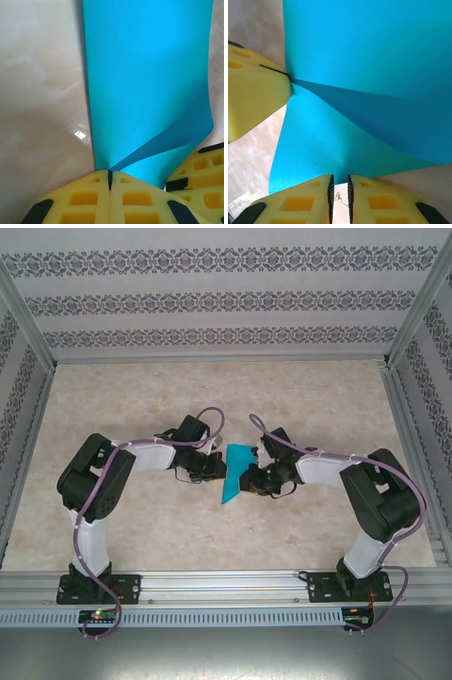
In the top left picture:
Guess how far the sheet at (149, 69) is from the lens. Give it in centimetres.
9.9
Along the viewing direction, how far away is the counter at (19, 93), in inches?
2.3
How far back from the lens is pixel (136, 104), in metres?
0.099
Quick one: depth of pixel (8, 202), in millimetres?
65
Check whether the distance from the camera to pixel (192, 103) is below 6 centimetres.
no
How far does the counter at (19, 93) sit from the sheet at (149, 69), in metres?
0.066
